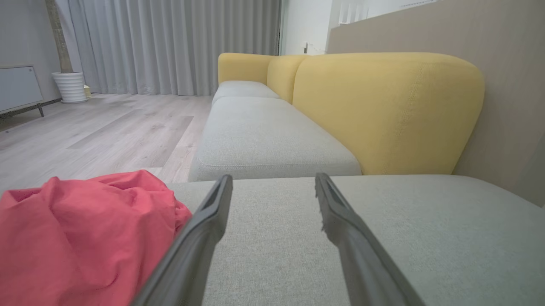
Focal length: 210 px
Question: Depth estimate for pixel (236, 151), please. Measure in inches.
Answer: Around 25.4 in

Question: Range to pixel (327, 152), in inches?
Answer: Around 27.2 in

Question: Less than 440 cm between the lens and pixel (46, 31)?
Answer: Yes

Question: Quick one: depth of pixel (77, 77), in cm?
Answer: Around 248.9 cm

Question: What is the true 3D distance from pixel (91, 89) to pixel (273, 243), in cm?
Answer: Around 417.3 cm

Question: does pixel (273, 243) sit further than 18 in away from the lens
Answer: No

